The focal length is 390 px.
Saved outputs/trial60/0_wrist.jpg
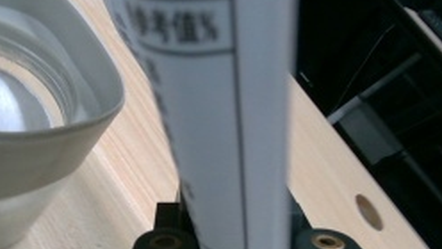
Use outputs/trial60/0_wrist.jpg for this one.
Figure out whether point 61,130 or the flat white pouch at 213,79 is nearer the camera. the flat white pouch at 213,79
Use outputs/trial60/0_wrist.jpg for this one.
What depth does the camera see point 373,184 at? 54.2 centimetres
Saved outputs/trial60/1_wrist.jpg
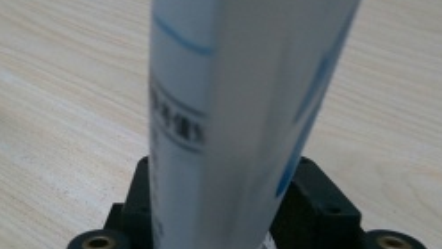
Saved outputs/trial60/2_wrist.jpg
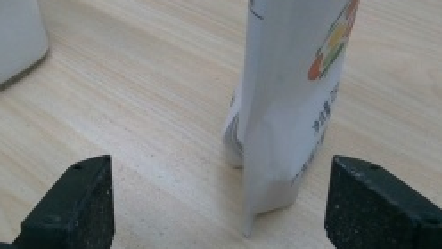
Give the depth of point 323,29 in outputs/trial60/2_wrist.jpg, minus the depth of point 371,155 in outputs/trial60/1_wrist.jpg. -9.4 centimetres
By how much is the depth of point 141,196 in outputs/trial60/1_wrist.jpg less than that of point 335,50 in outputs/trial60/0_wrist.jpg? 176.8 centimetres
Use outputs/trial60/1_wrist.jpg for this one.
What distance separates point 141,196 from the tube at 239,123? 3.8 centimetres
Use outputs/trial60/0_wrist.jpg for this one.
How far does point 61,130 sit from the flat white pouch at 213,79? 8.3 centimetres
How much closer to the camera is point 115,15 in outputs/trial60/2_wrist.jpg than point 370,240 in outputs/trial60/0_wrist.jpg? 19.5 centimetres
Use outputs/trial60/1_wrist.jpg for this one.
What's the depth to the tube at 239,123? 4.8 centimetres
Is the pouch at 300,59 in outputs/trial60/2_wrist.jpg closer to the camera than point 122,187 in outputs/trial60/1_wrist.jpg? yes
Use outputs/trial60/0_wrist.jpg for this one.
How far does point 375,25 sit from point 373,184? 135.5 centimetres
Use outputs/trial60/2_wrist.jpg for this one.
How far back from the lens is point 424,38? 24.8 centimetres
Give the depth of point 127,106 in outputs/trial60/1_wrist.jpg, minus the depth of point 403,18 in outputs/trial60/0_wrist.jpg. -97.3 centimetres
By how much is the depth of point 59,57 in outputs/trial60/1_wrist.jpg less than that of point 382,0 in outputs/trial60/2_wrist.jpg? 4.0 centimetres
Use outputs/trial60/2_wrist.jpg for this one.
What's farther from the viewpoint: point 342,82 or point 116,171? point 342,82
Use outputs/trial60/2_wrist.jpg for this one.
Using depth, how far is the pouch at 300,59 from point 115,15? 16.8 centimetres
